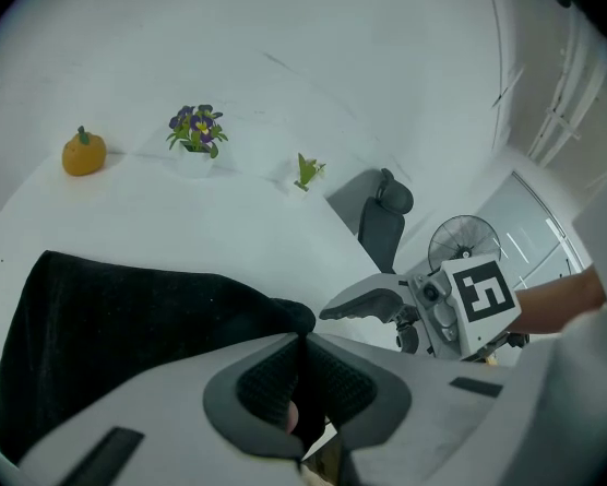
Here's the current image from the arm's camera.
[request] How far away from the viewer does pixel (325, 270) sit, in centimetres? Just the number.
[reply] 35.9
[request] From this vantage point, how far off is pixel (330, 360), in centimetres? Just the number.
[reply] 7.7
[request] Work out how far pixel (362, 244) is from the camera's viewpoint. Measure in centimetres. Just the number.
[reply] 63.4
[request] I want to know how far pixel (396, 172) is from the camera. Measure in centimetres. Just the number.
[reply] 77.9
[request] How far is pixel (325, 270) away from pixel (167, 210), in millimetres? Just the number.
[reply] 335
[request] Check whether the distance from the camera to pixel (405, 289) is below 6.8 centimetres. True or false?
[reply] false
